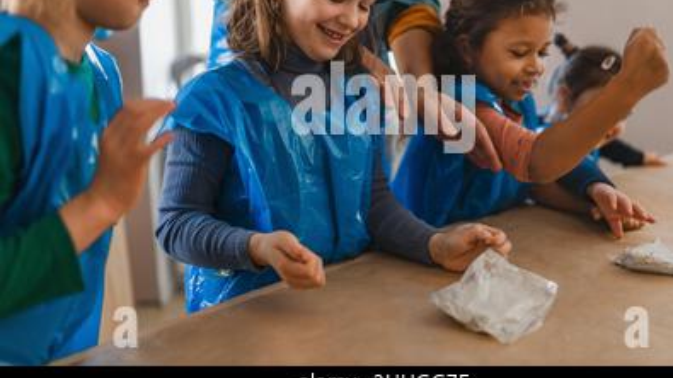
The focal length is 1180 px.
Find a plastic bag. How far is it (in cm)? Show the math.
Location: (498, 298)
Edges: (431, 293), (552, 302)
Span in pixels = √((552 − 431)² + (302 − 293)²) = 121 px
Physical span ≈ 13.0 cm
Distance from the camera = focal length × physical span / span in pixels = 1180 × 13.0 / 121 = 126.8 cm
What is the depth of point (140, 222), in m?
3.051
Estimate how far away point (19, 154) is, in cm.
112.9
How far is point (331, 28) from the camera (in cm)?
144.9
